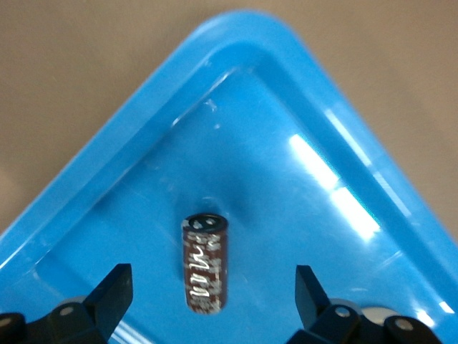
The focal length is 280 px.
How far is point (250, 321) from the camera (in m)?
0.220
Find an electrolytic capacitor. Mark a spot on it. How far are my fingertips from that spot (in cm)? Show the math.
Where the fingertips would meet: at (213, 280), depth ≈ 16.4 cm
Electrolytic capacitor: at (206, 262), depth ≈ 17.9 cm
Ahead = object depth - fingertip depth = 17.9 - 16.4 = 1.5 cm
Right of the fingertips ≈ -0.6 cm
Down from the fingertips ≈ -0.6 cm
Straight-line distance = sqrt(ahead^2 + right^2 + down^2) = sqrt(1.5^2 + (-0.6)^2 + (-0.6)^2) = 1.7 cm
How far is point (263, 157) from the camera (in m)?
0.179
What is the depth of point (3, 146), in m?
0.181
